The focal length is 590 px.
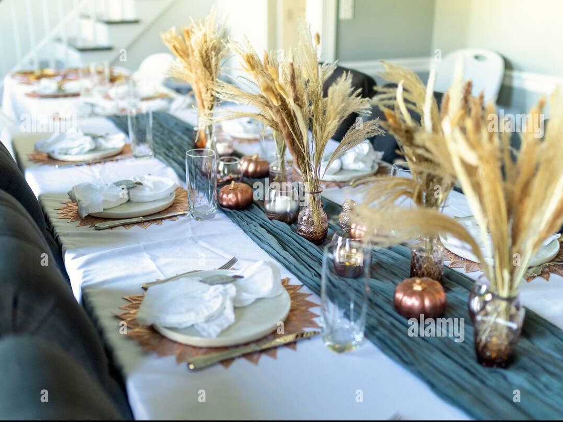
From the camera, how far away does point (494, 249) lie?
887 millimetres

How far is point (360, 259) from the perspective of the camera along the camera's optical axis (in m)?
1.04

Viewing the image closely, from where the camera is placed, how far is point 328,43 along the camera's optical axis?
3560mm

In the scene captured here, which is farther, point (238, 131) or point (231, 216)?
point (238, 131)

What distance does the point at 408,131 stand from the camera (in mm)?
1069

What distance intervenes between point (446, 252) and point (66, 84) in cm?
269

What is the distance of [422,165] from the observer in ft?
3.45

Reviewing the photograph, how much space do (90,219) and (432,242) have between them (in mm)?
889

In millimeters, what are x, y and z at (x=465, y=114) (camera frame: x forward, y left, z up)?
(939, -290, 153)

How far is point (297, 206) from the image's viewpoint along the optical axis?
5.09 ft

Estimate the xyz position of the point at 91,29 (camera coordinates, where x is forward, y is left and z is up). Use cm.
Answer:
(557, 178, 170)

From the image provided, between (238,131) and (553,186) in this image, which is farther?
(238,131)

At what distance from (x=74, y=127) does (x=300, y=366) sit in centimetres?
188

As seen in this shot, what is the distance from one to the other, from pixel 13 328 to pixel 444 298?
2.37 ft

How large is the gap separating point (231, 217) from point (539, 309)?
0.80 meters

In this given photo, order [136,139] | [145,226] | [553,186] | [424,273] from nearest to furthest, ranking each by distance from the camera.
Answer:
[553,186] → [424,273] → [145,226] → [136,139]

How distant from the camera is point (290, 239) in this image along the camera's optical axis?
4.75ft

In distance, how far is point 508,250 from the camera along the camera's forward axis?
88 centimetres

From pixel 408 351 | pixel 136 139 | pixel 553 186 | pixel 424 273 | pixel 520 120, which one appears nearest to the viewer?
pixel 553 186

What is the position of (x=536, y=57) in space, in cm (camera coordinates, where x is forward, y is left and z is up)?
(336, -144, 87)

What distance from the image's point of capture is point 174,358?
98 centimetres

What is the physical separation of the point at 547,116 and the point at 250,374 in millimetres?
3094

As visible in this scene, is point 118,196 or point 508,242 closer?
point 508,242
